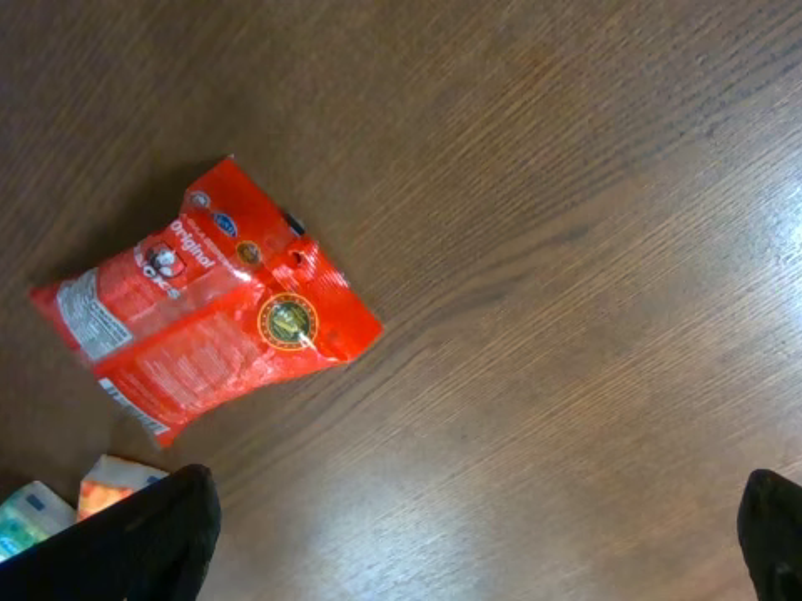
how far till the fingertips are even with the red snack bag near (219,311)
Round it. -> 16 cm
In gripper-forward terms, how far away is the packet near (34,516) from the tips? Round it. -> 18 cm
How far left or right should I steer the arm to line up with the red snack bag? Round it. -> left: 12 cm
To get the tool pointing straight at the packet near (34,516), which way do I go and by how much? Round it. -> left: 29 cm, then down: 20 cm
